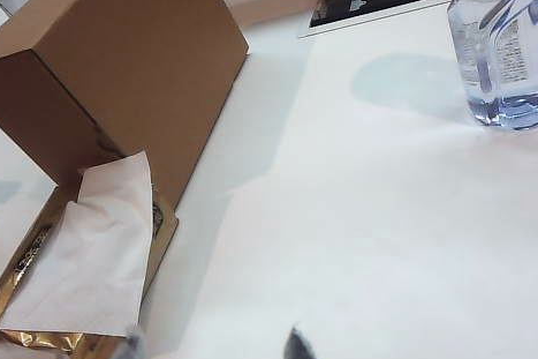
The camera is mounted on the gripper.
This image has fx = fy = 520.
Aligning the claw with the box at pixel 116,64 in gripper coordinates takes 11.1 cm left and 8.0 cm down.
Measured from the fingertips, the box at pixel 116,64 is 33.0 cm away.
